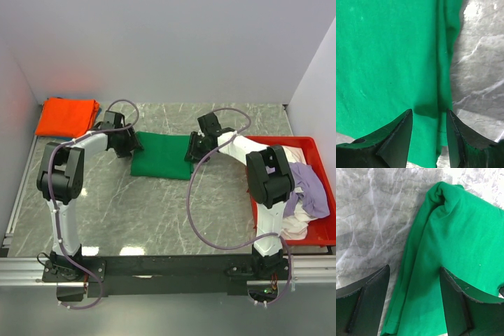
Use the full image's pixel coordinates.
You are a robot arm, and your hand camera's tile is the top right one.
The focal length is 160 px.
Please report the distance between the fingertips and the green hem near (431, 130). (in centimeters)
2.1 cm
